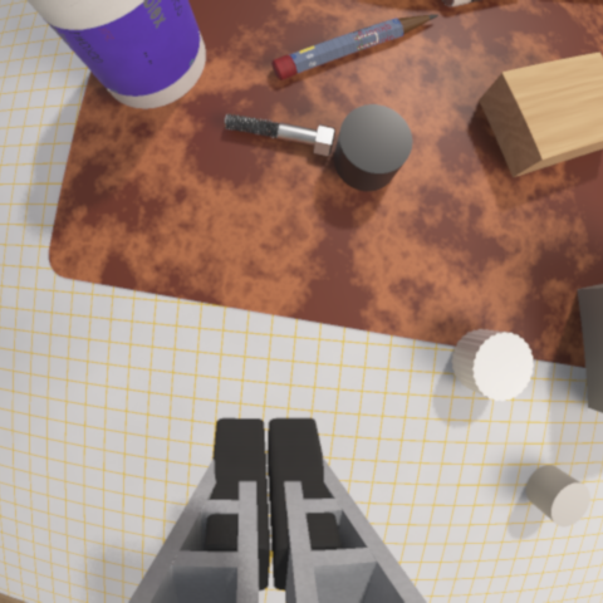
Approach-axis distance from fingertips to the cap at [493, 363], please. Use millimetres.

66mm.

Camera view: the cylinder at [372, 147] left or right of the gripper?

Right.

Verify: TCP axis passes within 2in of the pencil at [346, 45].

No.

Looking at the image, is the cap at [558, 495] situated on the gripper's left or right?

Right.

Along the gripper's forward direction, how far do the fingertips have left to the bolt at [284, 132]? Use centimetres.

13cm.

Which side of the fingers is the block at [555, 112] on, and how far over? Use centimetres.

Right: 13cm.

